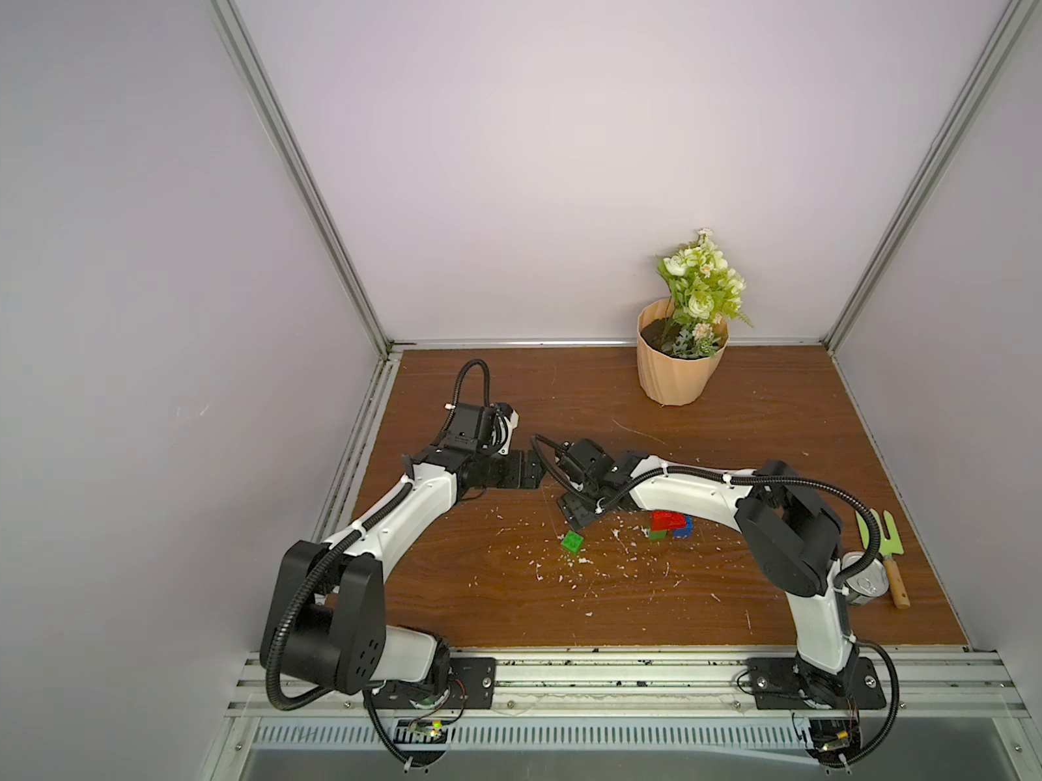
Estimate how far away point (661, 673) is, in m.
0.764
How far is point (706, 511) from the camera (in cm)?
57.1
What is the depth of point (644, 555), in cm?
88.1
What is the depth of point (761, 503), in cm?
54.7
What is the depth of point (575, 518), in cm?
82.6
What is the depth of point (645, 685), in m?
0.761
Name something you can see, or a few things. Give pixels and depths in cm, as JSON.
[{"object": "aluminium front rail frame", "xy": [531, 687], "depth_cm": 76.1}, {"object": "beige ribbed flower pot", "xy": [668, 380], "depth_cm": 100.3}]
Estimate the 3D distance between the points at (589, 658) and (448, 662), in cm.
23.2
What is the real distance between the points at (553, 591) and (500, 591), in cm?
9.6
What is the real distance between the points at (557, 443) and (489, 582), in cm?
28.7
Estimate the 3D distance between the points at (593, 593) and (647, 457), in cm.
32.2
